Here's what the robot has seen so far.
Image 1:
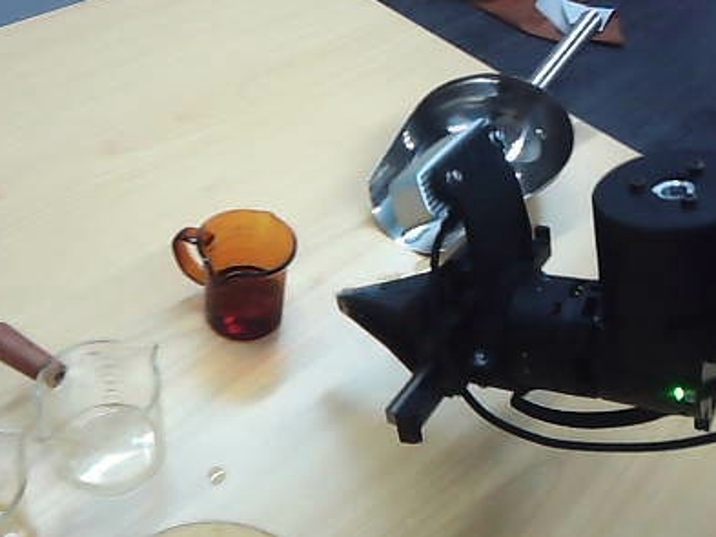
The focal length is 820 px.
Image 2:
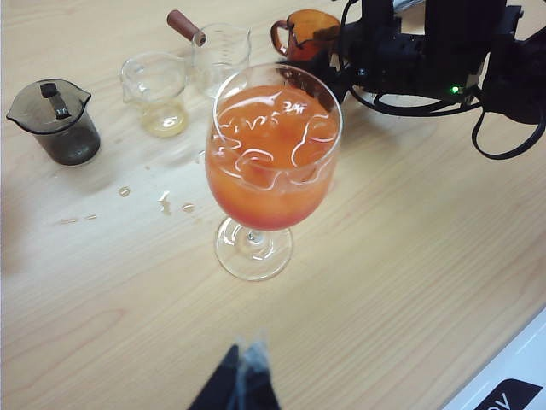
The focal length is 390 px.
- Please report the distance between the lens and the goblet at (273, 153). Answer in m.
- 0.198 metres
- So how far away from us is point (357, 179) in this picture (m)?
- 0.414 metres
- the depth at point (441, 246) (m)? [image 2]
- 0.393 metres
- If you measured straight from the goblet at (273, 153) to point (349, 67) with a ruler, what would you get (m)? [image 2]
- 0.241 metres
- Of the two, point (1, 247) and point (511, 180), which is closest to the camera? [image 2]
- point (1, 247)
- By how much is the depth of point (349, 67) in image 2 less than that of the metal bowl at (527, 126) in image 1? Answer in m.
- 0.256 metres
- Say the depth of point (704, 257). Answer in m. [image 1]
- 0.316 metres
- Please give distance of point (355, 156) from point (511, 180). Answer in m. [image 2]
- 0.180 metres
